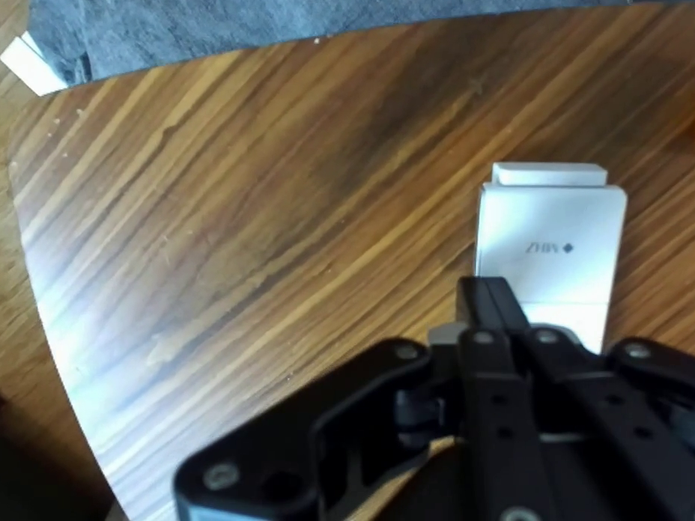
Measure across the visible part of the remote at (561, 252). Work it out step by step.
True size ~ 4.4 cm
Endpoints: (476, 237), (617, 262)
Apparent size = sqrt((617 - 476)**2 + (262 - 237)**2) = 143 px
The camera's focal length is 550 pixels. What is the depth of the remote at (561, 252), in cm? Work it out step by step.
Distance from the camera = focal length * true size / apparent size = 550 * 4.4 / 143 = 16.9 cm
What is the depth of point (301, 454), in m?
0.090
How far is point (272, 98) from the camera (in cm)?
17.2
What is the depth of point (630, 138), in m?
0.175
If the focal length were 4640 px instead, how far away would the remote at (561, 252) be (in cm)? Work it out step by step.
Distance from the camera = focal length * true size / apparent size = 4640 * 4.4 / 143 = 142.8 cm
